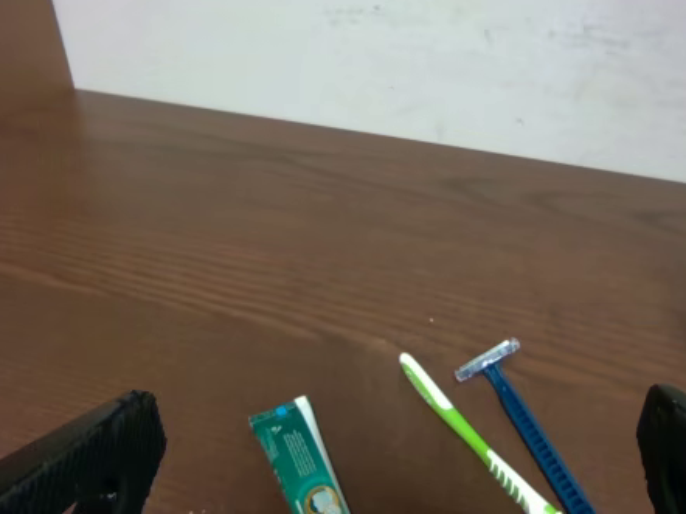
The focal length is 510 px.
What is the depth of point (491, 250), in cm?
43.5
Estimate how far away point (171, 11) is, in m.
0.589
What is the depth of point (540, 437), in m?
0.276
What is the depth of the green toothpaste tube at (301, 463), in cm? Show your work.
Actual span ~ 2.6 cm
Edge pixels: (275, 474), (326, 453)
Span in pixels = sqrt((326 - 275)**2 + (474 - 453)**2) = 55 px
Distance = focal length * actual span / span in pixels = 510 * 2.6 / 55 = 24.1 cm
